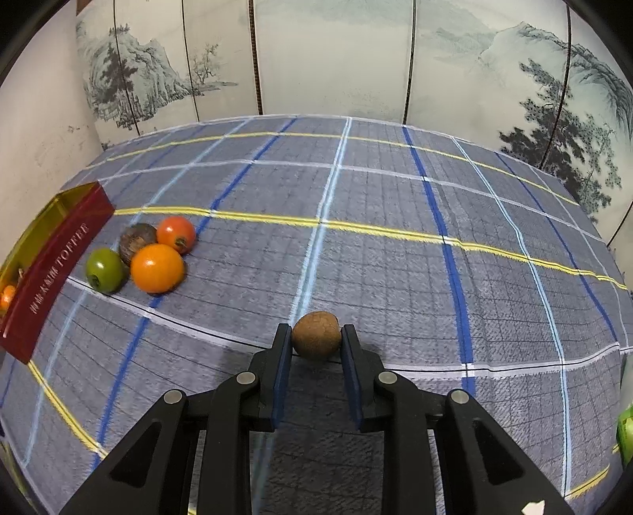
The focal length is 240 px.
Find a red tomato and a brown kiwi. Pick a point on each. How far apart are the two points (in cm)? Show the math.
Red tomato: at (176, 235), depth ≈ 16.0 cm
Brown kiwi: at (317, 335), depth ≈ 10.5 cm
Offset across the image ≈ 11.8 cm
Depth offset = 16.0 - 10.5 = 5.5 cm
Total distance = √(offset across the image² + depth offset²) = √(11.8² + 5.5²) = 13.0 cm
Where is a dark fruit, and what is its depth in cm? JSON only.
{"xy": [137, 242], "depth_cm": 15.7}
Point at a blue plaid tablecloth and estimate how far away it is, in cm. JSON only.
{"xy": [396, 258], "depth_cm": 17.0}
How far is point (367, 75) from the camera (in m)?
0.559
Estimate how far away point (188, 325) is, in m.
0.138
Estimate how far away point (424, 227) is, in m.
0.192
